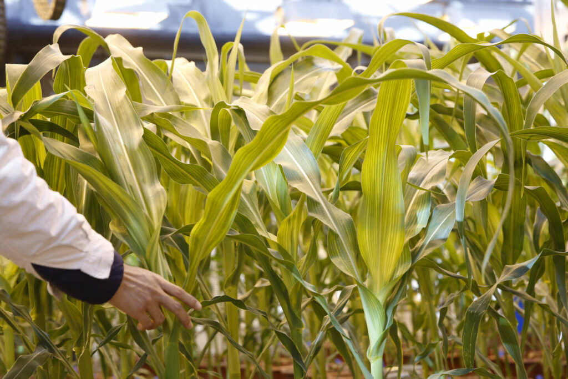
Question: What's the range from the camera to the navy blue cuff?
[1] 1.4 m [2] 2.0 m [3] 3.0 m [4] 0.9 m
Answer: [1] 1.4 m

